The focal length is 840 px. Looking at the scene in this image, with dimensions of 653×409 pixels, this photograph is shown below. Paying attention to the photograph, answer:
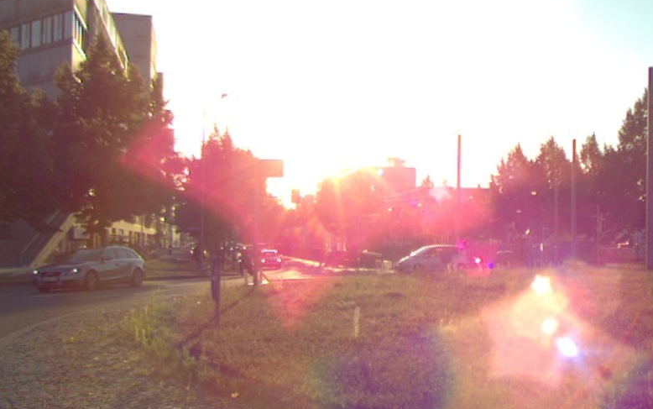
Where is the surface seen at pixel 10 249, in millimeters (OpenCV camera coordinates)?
(-23599, 3365, 67040)

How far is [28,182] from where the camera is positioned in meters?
39.2

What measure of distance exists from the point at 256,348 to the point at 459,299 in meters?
7.00

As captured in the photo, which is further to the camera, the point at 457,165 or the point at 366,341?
the point at 457,165

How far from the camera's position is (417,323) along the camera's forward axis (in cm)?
1124

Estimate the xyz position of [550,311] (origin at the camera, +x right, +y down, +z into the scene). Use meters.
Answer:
(3.42, 1.59, 12.40)

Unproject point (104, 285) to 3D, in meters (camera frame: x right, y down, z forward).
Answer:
(-7.09, 2.59, 28.32)

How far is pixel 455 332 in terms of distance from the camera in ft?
31.1

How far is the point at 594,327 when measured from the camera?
409 inches

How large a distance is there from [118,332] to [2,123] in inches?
1097

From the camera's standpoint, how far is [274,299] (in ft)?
58.2

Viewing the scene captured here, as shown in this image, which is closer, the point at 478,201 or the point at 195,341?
the point at 195,341

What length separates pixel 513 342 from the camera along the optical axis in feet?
31.3

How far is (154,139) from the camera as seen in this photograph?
47.2 metres

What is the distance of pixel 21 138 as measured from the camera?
125 feet

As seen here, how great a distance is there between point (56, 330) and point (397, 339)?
6541 mm

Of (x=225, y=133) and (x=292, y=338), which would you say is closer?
(x=292, y=338)

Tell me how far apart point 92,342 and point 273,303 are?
5.30m

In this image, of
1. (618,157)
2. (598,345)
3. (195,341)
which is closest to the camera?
(598,345)

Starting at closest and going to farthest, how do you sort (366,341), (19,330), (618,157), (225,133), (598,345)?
(598,345)
(366,341)
(19,330)
(618,157)
(225,133)

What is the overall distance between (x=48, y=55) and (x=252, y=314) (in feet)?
233

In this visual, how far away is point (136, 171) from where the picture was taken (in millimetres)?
44945

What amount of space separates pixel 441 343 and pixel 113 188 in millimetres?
35795
